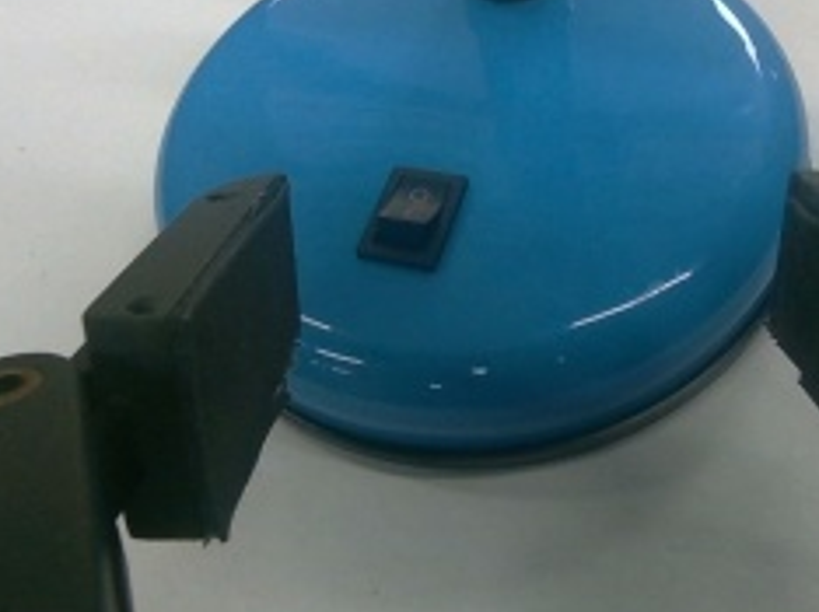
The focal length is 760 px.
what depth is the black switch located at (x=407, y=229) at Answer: 138 mm
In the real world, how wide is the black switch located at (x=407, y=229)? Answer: 14 mm
